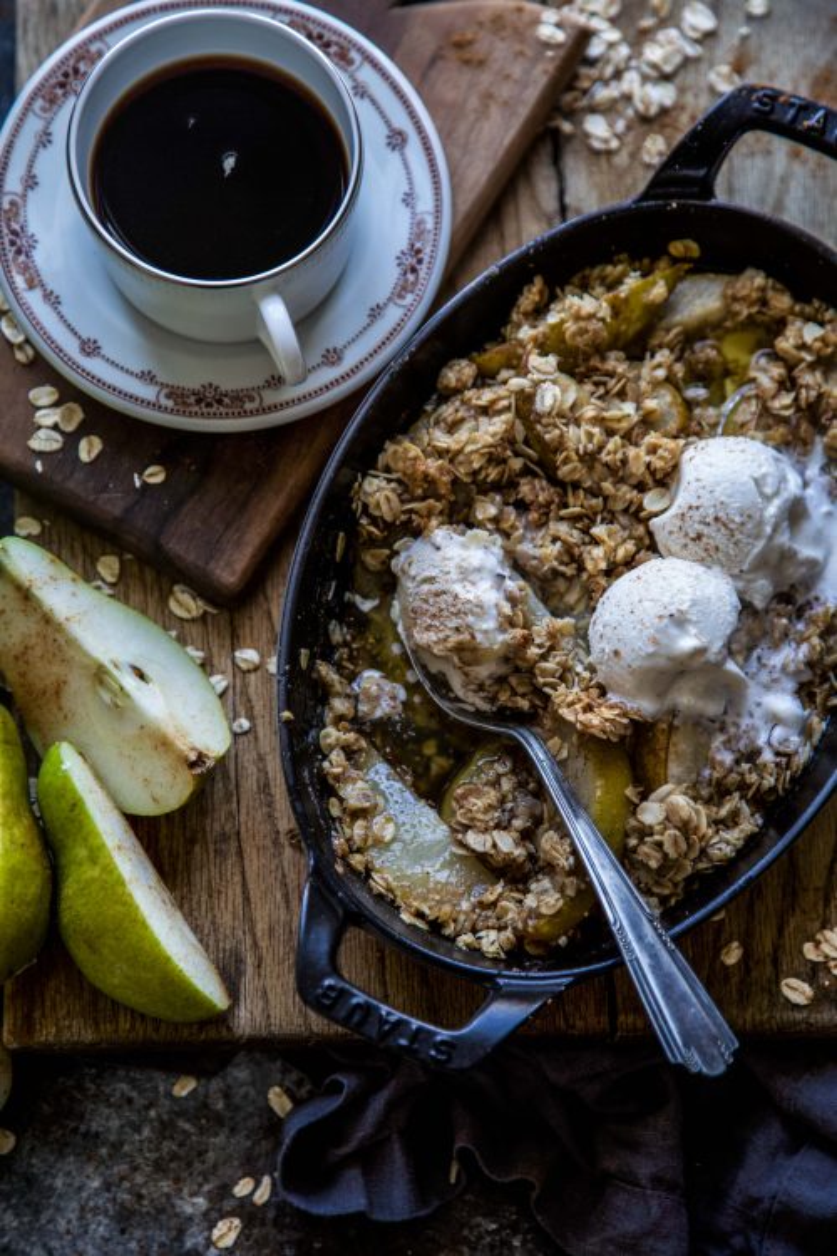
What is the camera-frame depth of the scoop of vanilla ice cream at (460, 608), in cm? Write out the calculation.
Edge pixels: (473, 530), (473, 709)
Actual size across the view ≈ 5.4 cm
Size in pixels = 709 - 530 = 179 px
Focal length ≈ 2130 px
Distance = focal length * actual size / size in pixels = 2130 * 5.4 / 179 = 64.3 cm
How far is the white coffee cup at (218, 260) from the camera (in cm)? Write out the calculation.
Edge pixels: (284, 25), (286, 383)
Actual size across the view ≈ 11.0 cm
Size in pixels = sqrt((286 - 284)^2 + (383 - 25)^2) = 358 px
Distance = focal length * actual size / size in pixels = 2130 * 11.0 / 358 = 65.4 cm
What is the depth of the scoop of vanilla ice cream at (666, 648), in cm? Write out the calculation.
Edge pixels: (655, 558), (655, 719)
Actual size across the view ≈ 4.8 cm
Size in pixels = 719 - 558 = 161 px
Distance = focal length * actual size / size in pixels = 2130 * 4.8 / 161 = 63.5 cm
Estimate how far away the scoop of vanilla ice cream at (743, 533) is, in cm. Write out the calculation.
Edge pixels: (679, 459), (836, 545)
Actual size across the view ≈ 5.4 cm
Size in pixels = sqrt((836 - 679)^2 + (545 - 459)^2) = 179 px
Distance = focal length * actual size / size in pixels = 2130 * 5.4 / 179 = 64.3 cm
